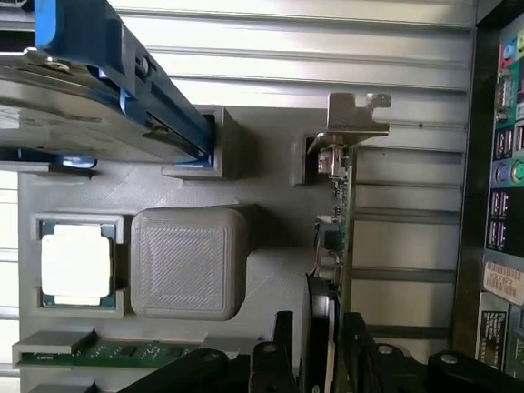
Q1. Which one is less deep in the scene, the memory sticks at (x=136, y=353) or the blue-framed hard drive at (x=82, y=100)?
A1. blue-framed hard drive

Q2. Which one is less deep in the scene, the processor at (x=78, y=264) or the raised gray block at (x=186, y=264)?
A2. raised gray block

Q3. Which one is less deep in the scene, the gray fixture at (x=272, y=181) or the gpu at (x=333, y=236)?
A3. gpu

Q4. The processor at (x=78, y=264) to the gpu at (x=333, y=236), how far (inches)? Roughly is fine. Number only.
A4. 6

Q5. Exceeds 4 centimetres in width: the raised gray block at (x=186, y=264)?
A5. no

